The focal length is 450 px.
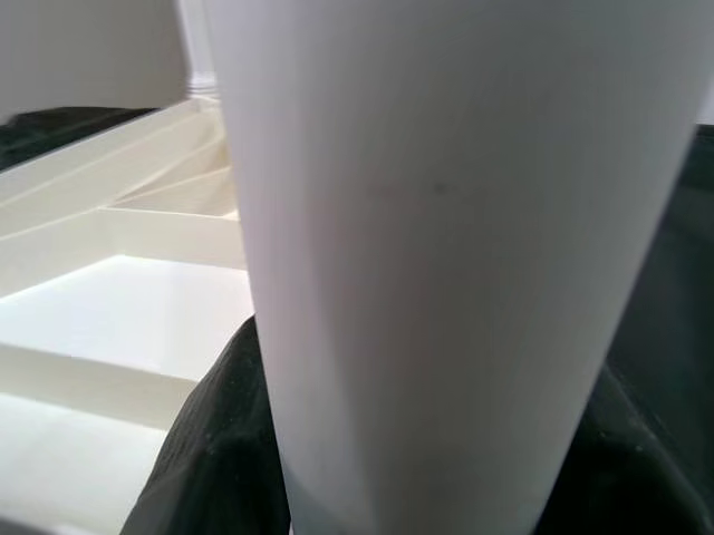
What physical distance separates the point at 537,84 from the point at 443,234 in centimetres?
1.8

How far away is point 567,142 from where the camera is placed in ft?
0.152

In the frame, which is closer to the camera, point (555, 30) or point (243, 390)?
point (555, 30)

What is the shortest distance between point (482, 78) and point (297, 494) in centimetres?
5.8

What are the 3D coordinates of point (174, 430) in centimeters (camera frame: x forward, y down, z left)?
(6.1, 2.3, 2.5)

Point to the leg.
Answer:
(446, 258)

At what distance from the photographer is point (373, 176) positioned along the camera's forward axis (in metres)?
0.049

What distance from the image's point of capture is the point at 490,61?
1.69 inches

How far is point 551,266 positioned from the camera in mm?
53

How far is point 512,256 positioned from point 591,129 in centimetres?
1.6

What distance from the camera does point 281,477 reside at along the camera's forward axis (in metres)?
0.062

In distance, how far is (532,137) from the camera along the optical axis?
0.046 m

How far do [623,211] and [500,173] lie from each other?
0.68 inches

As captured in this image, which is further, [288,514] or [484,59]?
[288,514]

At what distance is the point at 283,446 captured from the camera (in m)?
0.061

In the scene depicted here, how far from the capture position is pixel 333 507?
0.061m

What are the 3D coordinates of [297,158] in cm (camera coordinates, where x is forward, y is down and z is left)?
(5.2, -1.2, 0.7)
